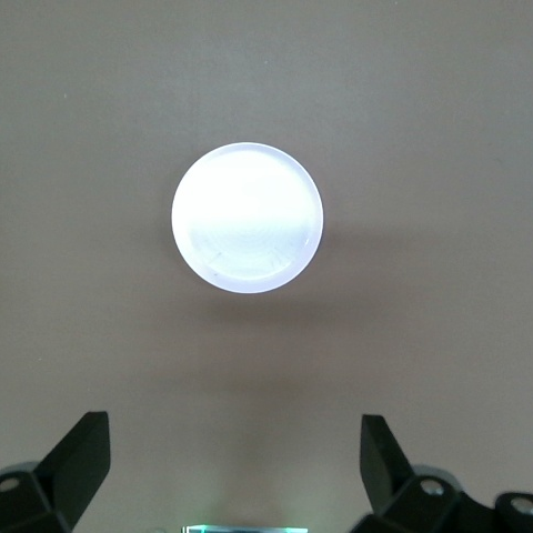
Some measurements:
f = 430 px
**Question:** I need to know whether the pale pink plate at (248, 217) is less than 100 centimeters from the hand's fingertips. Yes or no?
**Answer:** Yes

